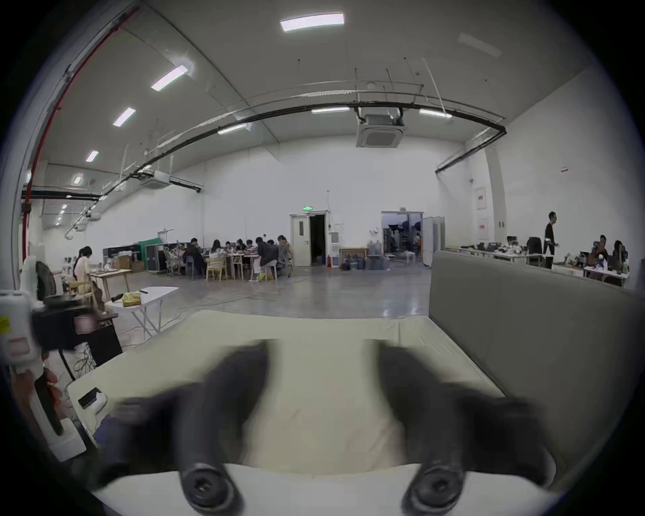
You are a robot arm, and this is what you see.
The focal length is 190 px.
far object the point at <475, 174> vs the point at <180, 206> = The point at <180, 206>.
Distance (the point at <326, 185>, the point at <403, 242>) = 3.73m.
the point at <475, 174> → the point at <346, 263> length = 6.45m.
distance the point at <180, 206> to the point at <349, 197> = 8.18m.
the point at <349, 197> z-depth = 6.80m.
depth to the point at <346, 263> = 6.46m.
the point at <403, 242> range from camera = 7.15m.
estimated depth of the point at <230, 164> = 7.22m.
